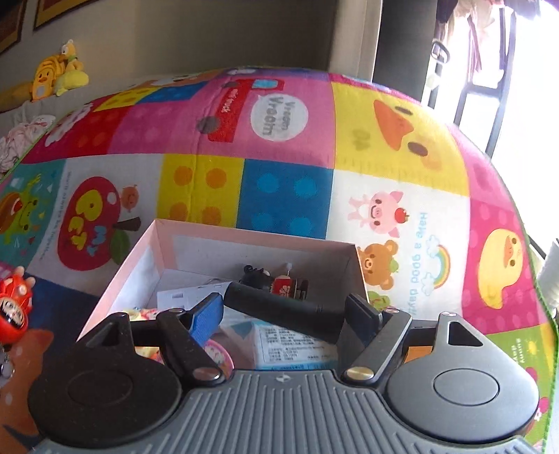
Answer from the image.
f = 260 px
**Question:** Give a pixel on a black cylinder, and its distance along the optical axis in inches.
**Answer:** (279,314), 5 in

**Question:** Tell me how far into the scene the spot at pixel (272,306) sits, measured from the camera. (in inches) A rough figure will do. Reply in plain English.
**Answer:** 5 in.

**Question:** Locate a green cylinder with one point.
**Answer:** I'd need a view that shows the green cylinder, and this one doesn't.

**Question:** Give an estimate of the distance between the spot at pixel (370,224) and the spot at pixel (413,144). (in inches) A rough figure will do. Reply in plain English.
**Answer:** It's about 5 in.

